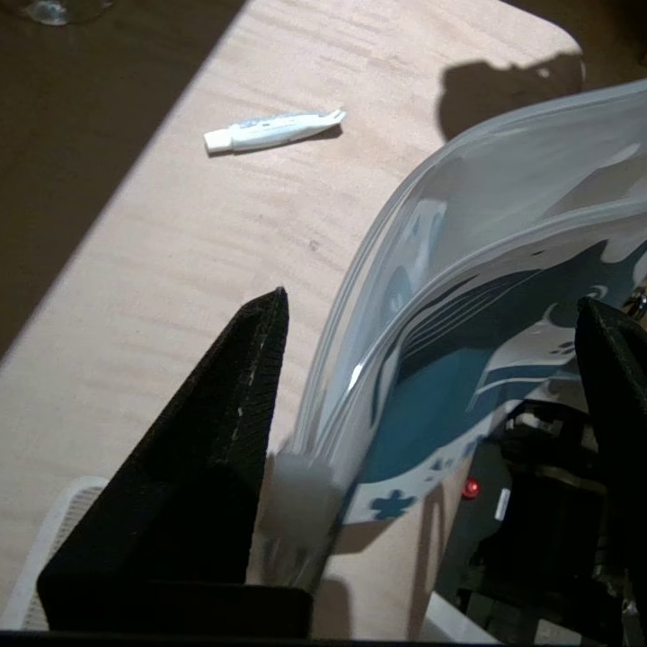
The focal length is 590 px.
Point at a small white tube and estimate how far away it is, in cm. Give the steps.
Location: (272, 130)
Edge pixels: (205, 145), (344, 117)
Apparent size = sqrt((344 - 205)**2 + (145 - 117)**2) = 142 px
Physical size ~ 7.2 cm
Distance from the camera = focal length * physical size / apparent size = 590 * 7.2 / 142 = 29.9 cm
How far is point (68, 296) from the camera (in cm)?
25.7
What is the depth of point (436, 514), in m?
0.259
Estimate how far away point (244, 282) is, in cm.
27.2
